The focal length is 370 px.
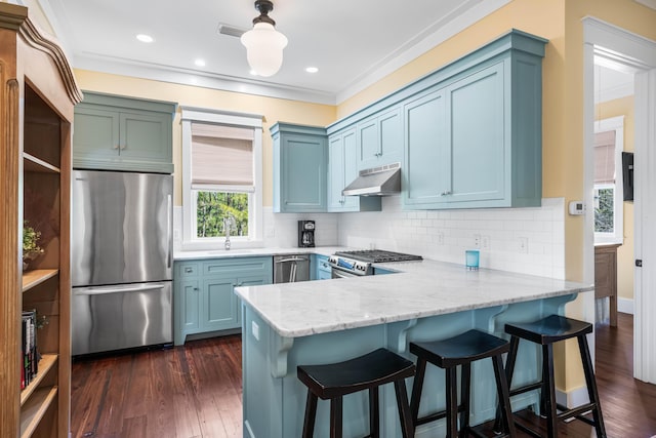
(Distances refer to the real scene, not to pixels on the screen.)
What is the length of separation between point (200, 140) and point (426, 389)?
3.75 m

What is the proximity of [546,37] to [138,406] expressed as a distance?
3788mm

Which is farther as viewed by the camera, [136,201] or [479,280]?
[136,201]

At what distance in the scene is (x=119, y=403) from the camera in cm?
261

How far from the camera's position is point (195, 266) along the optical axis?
3.83 metres

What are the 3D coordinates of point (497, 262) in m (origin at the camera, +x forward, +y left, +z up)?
(2.84, -1.32, -0.33)

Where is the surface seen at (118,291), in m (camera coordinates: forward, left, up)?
(3.45, 1.97, -0.68)

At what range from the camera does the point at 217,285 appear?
12.9 ft

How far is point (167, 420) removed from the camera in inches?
94.6

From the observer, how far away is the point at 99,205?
337 cm

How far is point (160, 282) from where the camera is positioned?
361cm

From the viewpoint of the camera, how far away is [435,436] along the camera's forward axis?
2096mm

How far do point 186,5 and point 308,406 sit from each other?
311 centimetres

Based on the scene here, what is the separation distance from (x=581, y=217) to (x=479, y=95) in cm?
107

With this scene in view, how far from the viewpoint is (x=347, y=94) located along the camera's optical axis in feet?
16.5

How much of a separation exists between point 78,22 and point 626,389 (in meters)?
5.39

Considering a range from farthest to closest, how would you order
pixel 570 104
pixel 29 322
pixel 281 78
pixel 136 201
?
pixel 281 78, pixel 136 201, pixel 570 104, pixel 29 322

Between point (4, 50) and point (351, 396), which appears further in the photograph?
point (351, 396)

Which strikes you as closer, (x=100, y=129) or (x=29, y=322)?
(x=29, y=322)

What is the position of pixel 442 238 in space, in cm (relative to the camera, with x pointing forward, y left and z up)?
(341, -106, -18)

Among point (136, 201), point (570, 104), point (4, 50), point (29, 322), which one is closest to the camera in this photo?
point (4, 50)

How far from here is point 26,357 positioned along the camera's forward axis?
1500 mm

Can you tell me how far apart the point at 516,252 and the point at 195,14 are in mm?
3242
